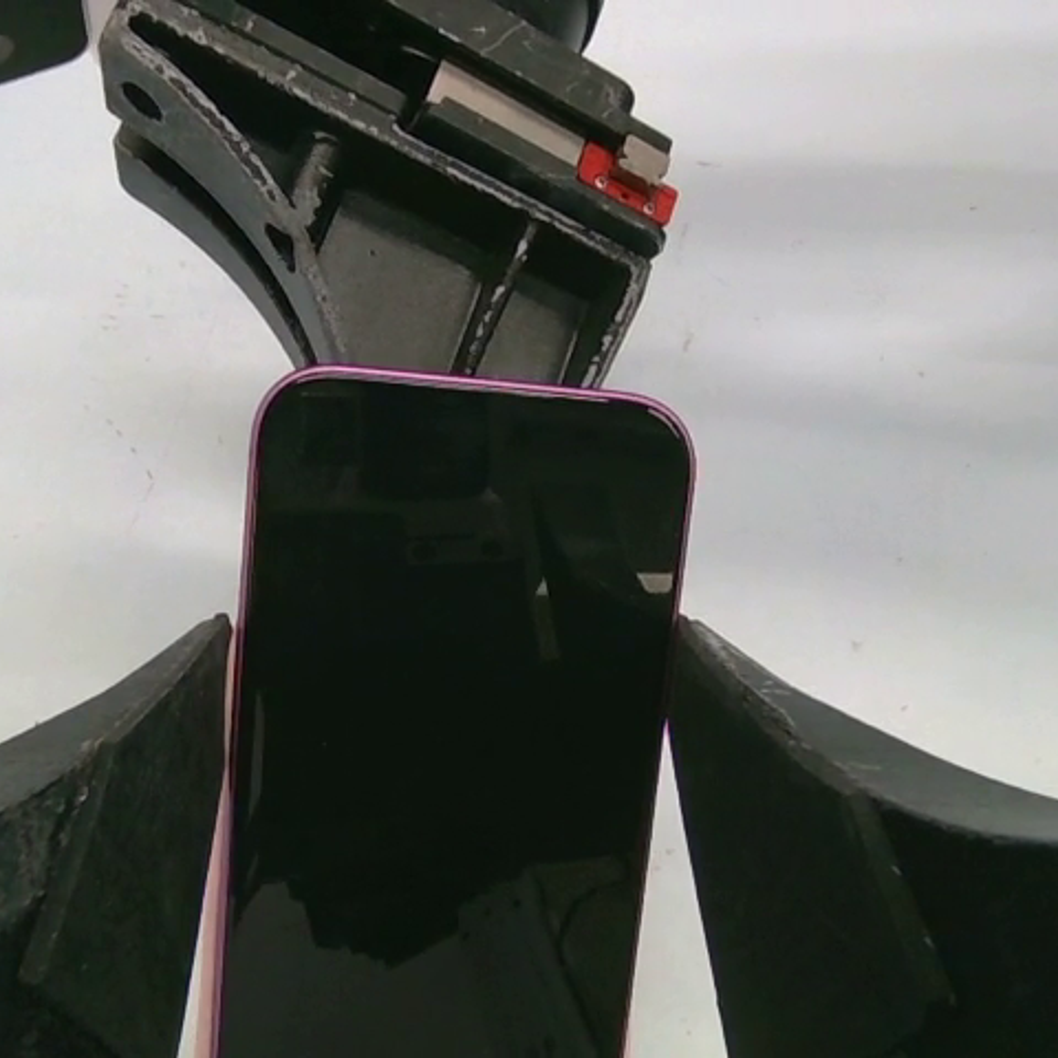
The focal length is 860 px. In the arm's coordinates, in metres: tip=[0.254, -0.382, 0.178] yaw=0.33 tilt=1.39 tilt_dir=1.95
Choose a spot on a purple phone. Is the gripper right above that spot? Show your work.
Purple phone: pixel (455, 750)
Spot straight below the gripper: (455, 638)
Error right in the picture ≈ 0.002 m
Error up in the picture ≈ -0.021 m
Picture right, in the arm's axes = (cos(yaw), sin(yaw)) = (cos(0.33), sin(0.33)) = (0.946, 0.324)
Picture up, in the arm's axes = (-sin(yaw), cos(yaw)) = (-0.324, 0.946)
Move = error right × picture right + error up × picture up = 0.002 × (0.946, 0.324) + (-0.021) × (-0.324, 0.946) = (0.009, -0.019) m
Target = tip + move = (0.254, -0.382) + (0.009, -0.019) = (0.263, -0.401) m
Length of the move = √(0.009² + (-0.019)²) = 0.021 m
Lined up (within 0.02 m)? 0.021 ≥ 0.02, so no
